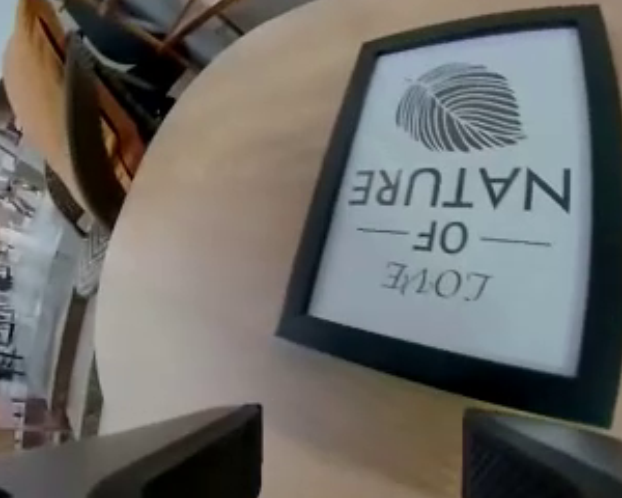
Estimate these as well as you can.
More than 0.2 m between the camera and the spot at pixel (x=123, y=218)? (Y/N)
Y
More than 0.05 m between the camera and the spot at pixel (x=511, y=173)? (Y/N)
Y
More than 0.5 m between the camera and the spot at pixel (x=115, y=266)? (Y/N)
N
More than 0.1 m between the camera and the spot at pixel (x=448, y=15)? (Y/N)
Y
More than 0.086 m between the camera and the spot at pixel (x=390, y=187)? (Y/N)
Y
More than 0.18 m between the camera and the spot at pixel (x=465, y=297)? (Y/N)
N
